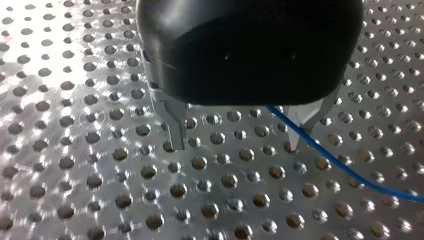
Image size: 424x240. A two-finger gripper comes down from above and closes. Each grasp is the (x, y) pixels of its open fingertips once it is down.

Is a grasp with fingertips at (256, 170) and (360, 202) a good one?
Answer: No

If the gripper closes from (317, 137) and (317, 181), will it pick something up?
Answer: Yes

